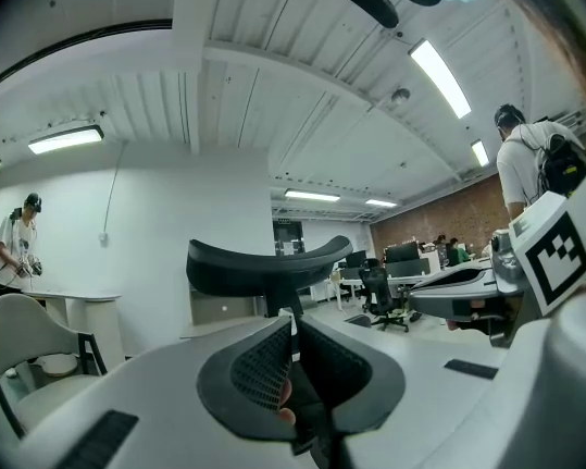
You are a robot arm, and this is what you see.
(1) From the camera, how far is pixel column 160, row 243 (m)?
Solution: 1.43 meters.
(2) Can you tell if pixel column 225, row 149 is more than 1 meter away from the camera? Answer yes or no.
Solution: Yes.
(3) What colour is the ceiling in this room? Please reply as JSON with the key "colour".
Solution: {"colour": "white"}
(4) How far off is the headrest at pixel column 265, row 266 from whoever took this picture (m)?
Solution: 0.22 meters.
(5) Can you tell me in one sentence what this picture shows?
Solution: A wide-angle view of a bright office or workshop, with black gripper jaws in front of a curved black piece, and people, chairs and desks around the room.
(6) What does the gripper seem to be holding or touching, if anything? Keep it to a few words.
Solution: Apparently the stem of a black curved piece
